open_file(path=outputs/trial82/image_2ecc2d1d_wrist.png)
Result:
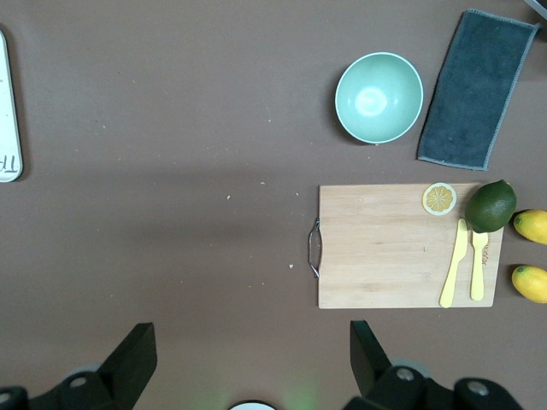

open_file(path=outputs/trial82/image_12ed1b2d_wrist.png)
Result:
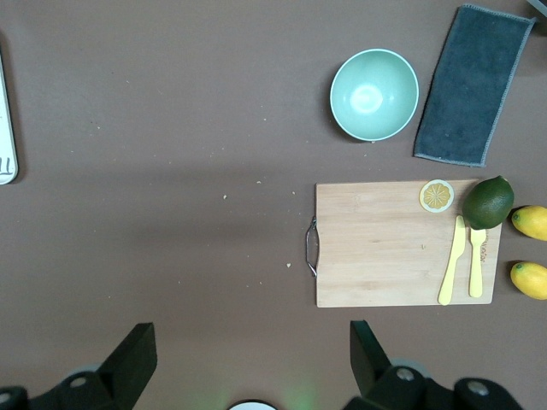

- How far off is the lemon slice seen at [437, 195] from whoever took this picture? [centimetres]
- Around 56.6 centimetres
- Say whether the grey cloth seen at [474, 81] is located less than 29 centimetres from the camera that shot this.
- No
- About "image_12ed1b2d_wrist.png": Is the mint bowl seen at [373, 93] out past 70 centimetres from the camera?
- No
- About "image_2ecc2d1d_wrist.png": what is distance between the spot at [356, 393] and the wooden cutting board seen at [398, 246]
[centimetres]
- Around 33.0 centimetres
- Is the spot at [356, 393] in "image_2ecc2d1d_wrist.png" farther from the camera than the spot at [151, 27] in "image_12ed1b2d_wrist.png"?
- Yes
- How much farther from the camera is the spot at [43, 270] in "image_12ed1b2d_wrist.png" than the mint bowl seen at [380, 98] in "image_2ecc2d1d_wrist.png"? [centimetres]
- 9.6 centimetres
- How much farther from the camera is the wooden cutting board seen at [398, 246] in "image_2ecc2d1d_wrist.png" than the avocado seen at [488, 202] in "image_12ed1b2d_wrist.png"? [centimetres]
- 8.3 centimetres
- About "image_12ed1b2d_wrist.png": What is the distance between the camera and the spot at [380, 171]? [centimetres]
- Around 57.3 centimetres
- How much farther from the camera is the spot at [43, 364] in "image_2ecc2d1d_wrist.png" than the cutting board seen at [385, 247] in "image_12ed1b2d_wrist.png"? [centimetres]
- 9.1 centimetres
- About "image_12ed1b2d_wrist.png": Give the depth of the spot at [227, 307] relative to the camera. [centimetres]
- Around 64.1 centimetres
